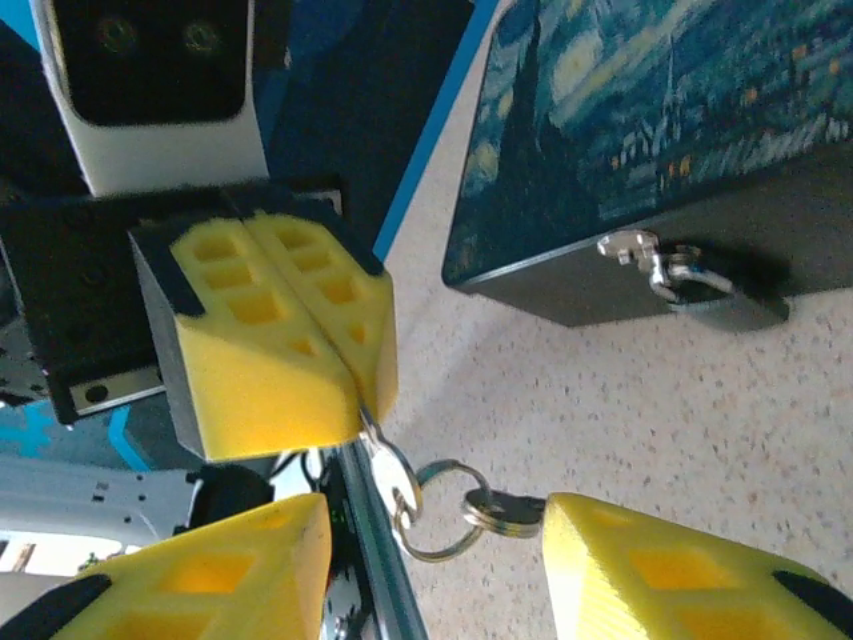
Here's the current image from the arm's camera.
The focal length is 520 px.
* **the key near (504, 514) left/right from fingers:** 1.2 cm to the right
